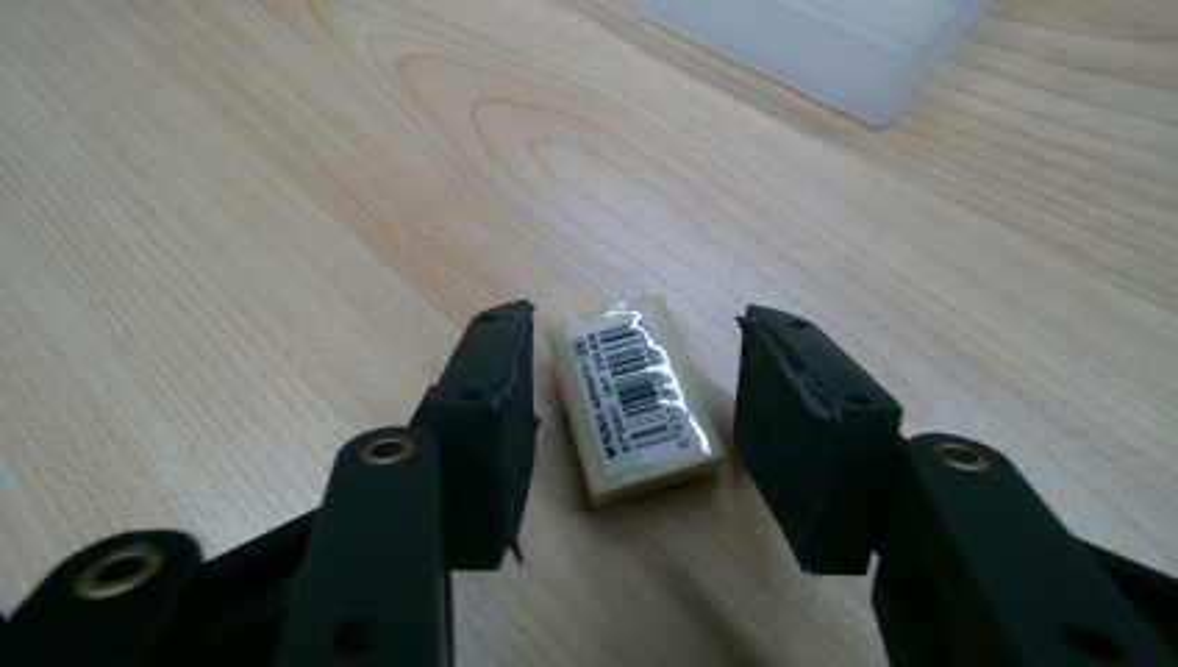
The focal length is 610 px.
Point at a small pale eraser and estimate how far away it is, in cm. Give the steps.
Pixel: (643, 434)
Edges: (609, 309), (661, 488)
Apparent size = √((661 - 609)² + (488 - 309)²) = 186 px
Actual size ≈ 3.4 cm
Depth = focal length × actual size / apparent size = 610 × 3.4 / 186 = 11.2 cm
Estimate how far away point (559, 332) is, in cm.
11.4
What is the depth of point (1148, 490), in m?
0.10
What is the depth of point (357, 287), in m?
0.13
